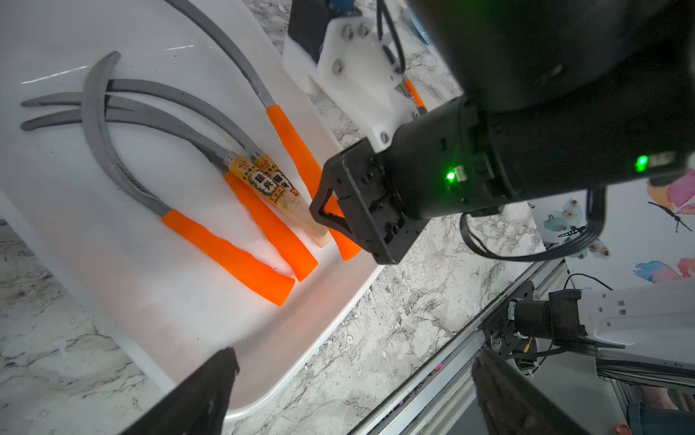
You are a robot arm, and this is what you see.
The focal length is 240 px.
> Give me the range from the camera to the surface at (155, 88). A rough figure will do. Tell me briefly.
It's 10 inches away.
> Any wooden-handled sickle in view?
Yes
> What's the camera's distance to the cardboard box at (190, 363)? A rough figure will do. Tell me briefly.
I can't spot any cardboard box.
